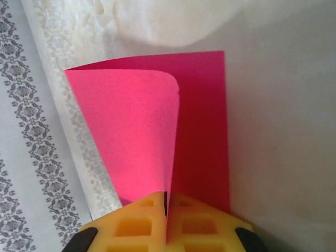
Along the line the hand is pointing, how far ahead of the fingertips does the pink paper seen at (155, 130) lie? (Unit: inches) 0.5 in
